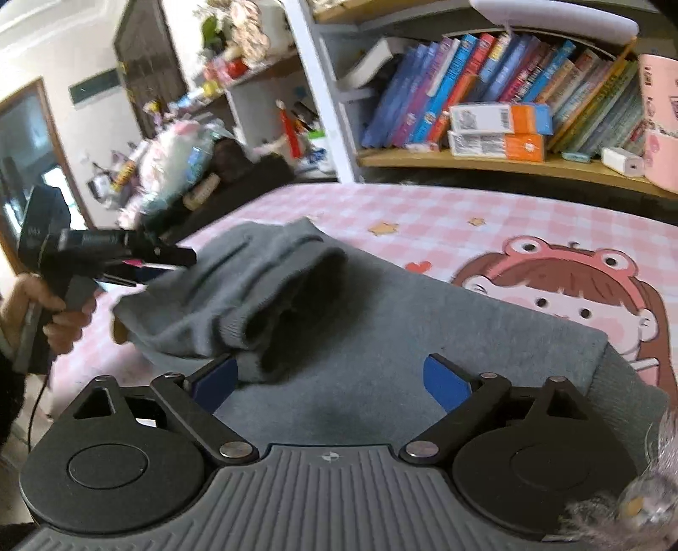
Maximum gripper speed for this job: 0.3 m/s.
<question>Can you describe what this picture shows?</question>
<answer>A grey piece of knitted clothing lies on a pink checked table covering in front of a shelf of books, while a hand at the left holds a black gripper device and another gripper's jaws show at the bottom.</answer>
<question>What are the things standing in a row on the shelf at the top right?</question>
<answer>Books</answer>
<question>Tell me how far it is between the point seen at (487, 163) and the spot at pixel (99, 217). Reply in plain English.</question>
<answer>Measured in 3D, the distance from the point seen at (487, 163) to the spot at pixel (99, 217) is 281.1 centimetres.</answer>
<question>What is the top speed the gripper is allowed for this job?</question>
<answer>0.3 m/s</answer>
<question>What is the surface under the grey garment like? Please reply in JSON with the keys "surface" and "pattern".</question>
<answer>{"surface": "covered table", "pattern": "pink and white checks with a cartoon girl"}</answer>
